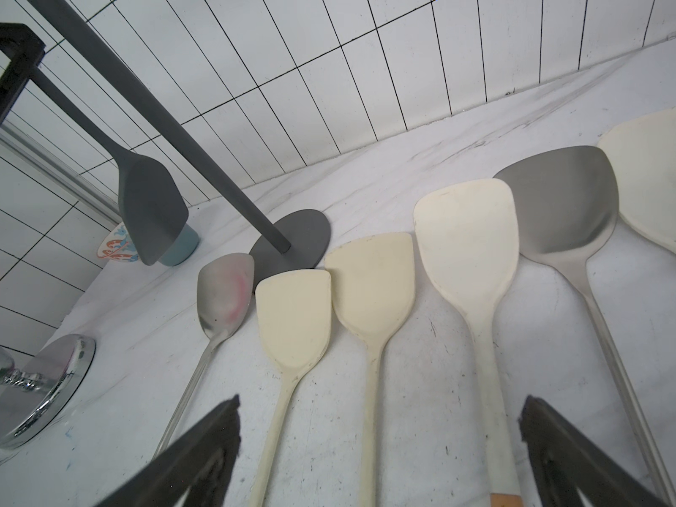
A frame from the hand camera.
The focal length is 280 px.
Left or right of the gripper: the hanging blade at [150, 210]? left
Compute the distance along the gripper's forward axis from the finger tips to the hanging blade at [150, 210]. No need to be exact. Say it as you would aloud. twenty centimetres
